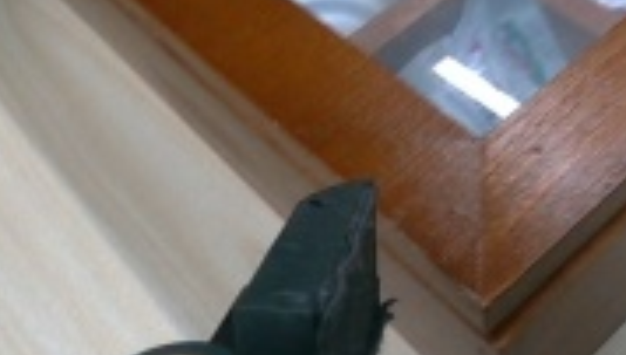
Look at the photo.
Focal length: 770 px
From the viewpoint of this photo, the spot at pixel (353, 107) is 5 inches away.
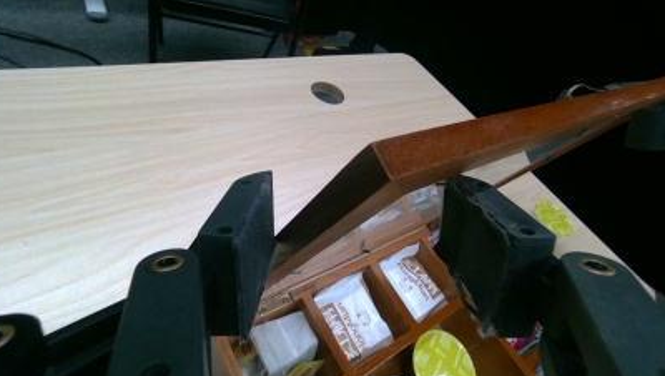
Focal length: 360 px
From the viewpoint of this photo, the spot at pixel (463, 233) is 3 inches away.
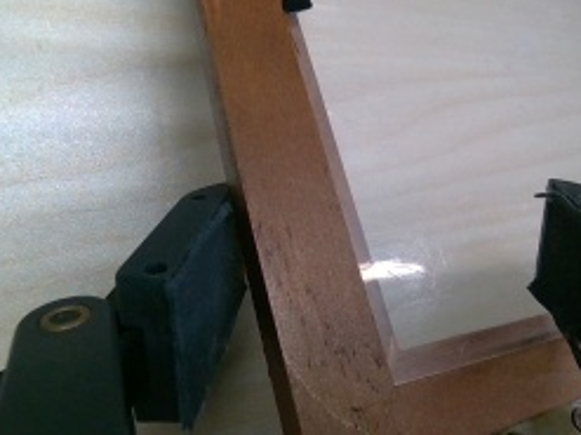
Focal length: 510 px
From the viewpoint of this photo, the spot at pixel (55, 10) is 5 inches away.
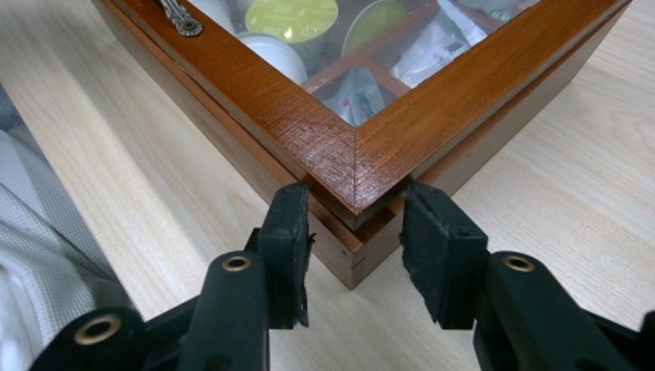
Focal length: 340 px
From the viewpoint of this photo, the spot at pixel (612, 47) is 9 inches away.
